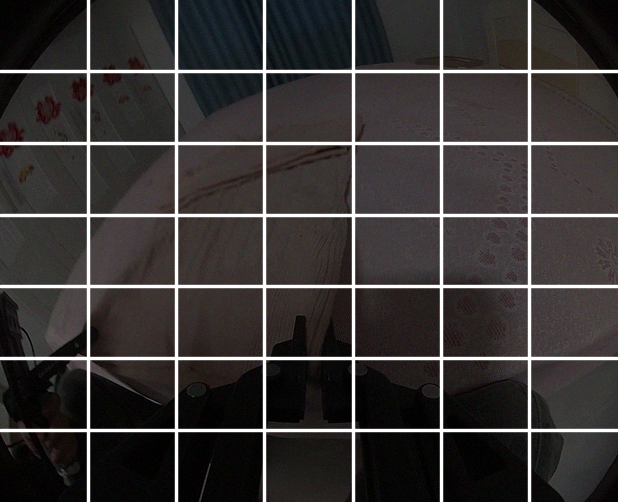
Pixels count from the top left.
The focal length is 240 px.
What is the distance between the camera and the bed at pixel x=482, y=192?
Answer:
8.0 inches
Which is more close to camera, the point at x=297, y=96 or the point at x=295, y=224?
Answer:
the point at x=295, y=224
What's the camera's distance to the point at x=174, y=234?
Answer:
12.3 inches
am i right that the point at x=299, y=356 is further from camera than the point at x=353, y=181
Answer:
no
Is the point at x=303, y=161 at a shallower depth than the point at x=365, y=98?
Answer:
yes
